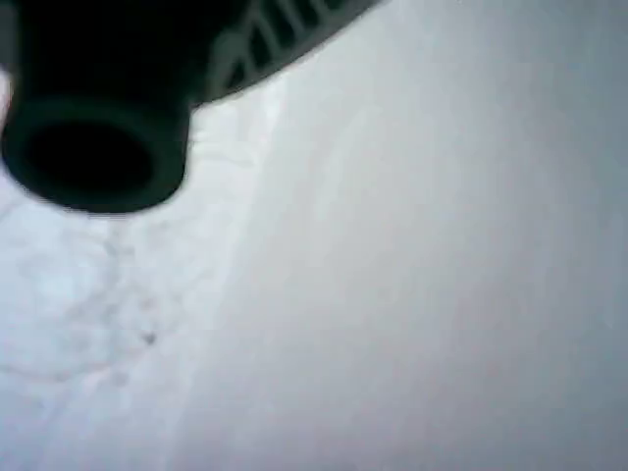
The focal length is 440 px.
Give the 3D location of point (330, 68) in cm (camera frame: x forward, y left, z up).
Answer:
(20.2, -1.0, 7.3)

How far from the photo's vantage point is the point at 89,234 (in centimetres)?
22.4

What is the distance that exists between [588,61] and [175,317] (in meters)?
0.237

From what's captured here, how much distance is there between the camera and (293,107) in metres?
0.208

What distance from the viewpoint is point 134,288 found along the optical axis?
234 mm

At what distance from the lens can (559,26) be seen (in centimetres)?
19.8

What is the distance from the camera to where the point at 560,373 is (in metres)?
0.254

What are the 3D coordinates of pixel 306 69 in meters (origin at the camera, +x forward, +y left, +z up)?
(0.202, 0.001, 0.072)

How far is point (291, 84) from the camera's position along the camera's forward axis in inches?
8.01

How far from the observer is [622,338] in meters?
0.247

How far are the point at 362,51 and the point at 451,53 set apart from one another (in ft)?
0.132

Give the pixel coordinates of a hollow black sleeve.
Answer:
(93, 147)

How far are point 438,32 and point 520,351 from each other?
174 millimetres

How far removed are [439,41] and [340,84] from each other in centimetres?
4.7

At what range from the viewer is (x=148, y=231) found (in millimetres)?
225
